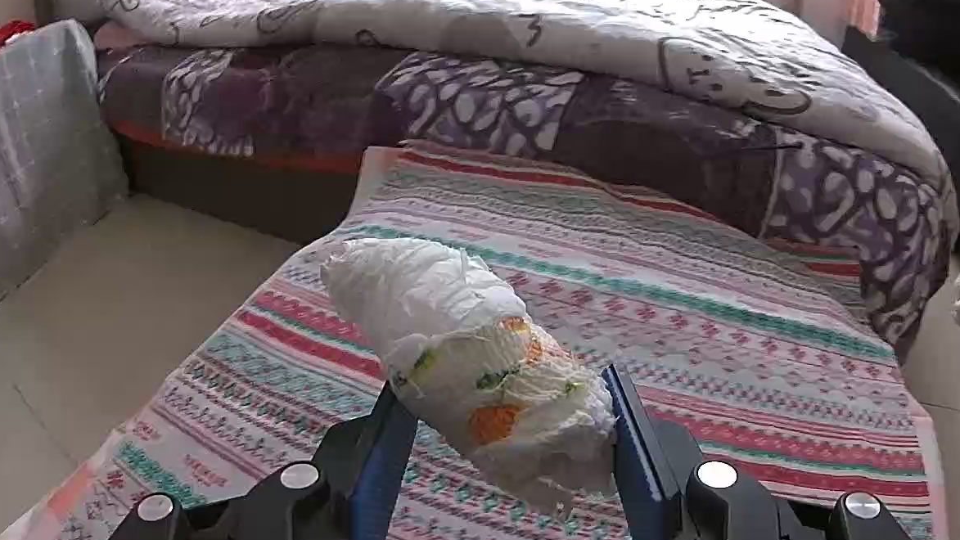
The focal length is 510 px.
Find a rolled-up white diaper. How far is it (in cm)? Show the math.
Location: (461, 351)
Edge pixels: (423, 420), (528, 316)
Size in pixels = sqrt((528 - 423)^2 + (420 - 316)^2) = 148 px
Real size ≈ 3.1 cm
Distance = focal length * real size / size in pixels = 510 * 3.1 / 148 = 10.7 cm
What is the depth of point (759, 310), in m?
0.425
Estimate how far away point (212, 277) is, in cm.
86.2
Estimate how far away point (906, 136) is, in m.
0.515
